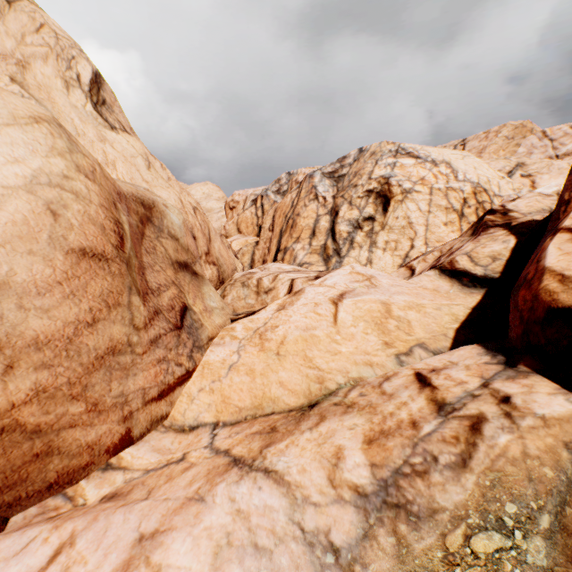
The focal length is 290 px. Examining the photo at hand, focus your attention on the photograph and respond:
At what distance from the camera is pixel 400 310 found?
786cm

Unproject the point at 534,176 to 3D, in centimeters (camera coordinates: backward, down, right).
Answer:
(-3012, -1153, 2622)

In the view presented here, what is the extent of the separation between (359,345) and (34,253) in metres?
6.93

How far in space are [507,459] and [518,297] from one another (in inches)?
120

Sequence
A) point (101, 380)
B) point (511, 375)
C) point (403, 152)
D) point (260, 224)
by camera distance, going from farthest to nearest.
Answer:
point (260, 224) > point (403, 152) > point (101, 380) > point (511, 375)

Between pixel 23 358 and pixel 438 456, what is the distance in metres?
6.31

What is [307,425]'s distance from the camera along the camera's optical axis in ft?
18.3

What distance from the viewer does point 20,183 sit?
15.0 ft

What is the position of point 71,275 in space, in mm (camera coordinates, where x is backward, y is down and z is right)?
(-5020, -180, -3757)

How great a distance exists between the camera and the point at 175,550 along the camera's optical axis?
4.14 m

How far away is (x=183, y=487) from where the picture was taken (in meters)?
5.07

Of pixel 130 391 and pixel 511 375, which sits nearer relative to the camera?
pixel 511 375

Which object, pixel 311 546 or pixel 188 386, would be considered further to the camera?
pixel 188 386

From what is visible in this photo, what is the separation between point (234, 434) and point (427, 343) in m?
5.13

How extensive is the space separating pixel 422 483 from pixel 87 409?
583 centimetres

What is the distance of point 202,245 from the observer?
12.7 meters

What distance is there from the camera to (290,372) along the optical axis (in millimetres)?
7230

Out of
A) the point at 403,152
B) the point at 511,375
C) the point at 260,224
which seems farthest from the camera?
the point at 260,224

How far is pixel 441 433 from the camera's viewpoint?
3982 millimetres

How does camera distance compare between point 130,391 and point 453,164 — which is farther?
point 453,164

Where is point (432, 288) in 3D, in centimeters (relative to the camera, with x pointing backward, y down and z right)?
(-872, 7, 445)

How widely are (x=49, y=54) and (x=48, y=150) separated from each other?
944cm

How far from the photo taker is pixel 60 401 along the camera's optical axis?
5.00 m
